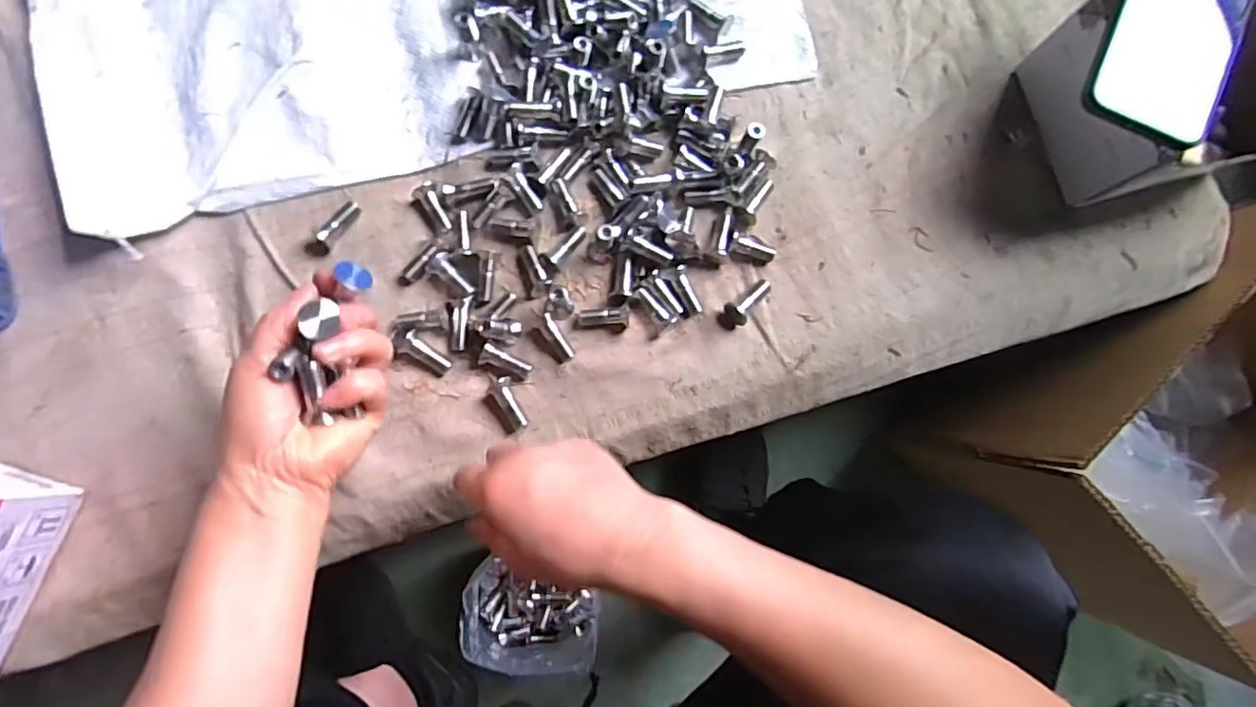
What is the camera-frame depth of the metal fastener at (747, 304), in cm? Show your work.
Edges: (719, 324), (771, 287)
Actual span parallel to the image plane: about 4.5 cm
Span in the image = sqrt((771 - 719)^2 + (324 - 287)^2) = 64 px
Focal length: about 620 px
Depth = focal length * actual span / span in the image = 620 * 4.5 / 64 = 43.6 cm
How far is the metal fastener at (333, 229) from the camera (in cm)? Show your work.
Edges: (355, 201), (311, 256)
Actual span parallel to the image plane: about 4.7 cm
Span in the image = sqrt((355 - 311)^2 + (256 - 201)^2) = 70 px
Depth = focal length * actual span / span in the image = 620 * 4.7 / 70 = 41.6 cm
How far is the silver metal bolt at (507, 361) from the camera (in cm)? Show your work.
Edges: (478, 351), (527, 378)
Actual span parallel to the image plane: about 3.8 cm
Span in the image = sqrt((527 - 478)^2 + (378 - 351)^2) = 56 px
Depth = focal length * actual span / span in the image = 620 * 3.8 / 56 = 42.1 cm
